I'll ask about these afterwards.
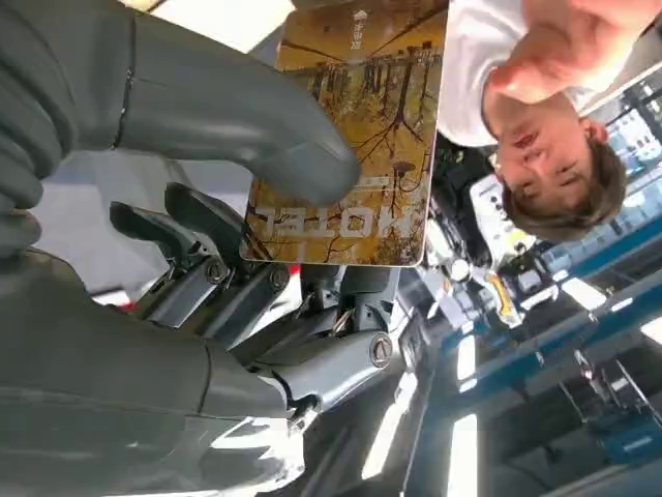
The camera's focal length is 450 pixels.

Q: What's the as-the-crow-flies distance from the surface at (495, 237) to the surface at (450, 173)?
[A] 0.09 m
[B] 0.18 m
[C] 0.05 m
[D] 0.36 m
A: [D]
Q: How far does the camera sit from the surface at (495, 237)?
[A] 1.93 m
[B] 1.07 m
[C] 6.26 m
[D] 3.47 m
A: [A]
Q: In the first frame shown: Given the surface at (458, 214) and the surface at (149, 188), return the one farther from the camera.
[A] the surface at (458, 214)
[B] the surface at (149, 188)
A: [A]
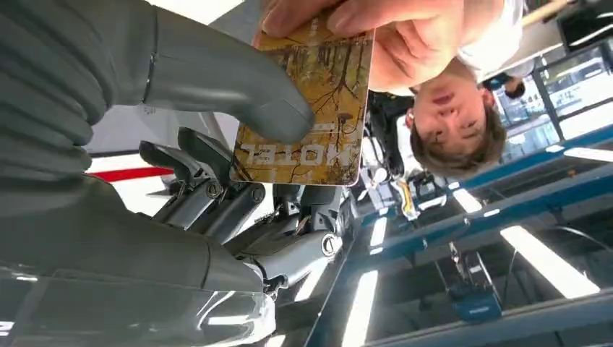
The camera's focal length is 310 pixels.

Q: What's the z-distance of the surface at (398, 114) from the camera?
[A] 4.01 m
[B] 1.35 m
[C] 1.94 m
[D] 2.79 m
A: [C]
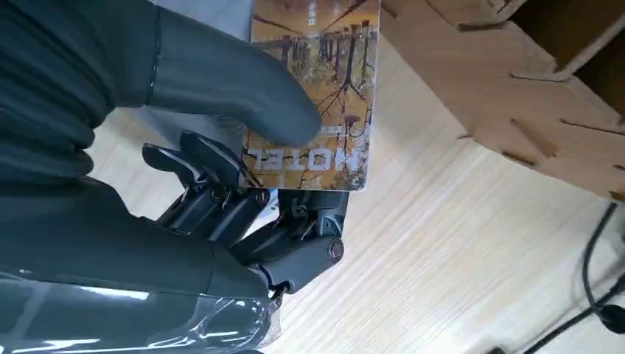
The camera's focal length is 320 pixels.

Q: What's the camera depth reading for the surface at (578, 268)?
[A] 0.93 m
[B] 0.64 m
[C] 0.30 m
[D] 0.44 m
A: [C]
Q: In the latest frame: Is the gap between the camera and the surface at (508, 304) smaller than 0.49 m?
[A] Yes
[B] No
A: [A]
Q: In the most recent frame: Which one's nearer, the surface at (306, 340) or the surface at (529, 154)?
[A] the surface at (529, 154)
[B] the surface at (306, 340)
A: [A]
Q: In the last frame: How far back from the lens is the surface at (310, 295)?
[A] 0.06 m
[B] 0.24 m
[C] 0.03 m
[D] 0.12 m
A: [B]
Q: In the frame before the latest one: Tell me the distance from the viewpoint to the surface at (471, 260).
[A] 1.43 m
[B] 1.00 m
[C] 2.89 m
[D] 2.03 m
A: [D]
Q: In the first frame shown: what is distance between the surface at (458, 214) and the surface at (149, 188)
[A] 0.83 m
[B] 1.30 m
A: [B]
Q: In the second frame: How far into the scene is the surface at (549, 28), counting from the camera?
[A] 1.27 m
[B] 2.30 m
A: [B]
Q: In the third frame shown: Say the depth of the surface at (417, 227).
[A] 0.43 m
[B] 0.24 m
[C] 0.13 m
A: [B]
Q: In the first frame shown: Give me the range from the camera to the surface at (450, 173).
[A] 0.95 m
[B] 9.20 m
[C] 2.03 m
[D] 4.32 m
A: [C]
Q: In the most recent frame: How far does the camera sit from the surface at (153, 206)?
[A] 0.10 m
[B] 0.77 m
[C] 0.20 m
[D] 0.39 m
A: [C]
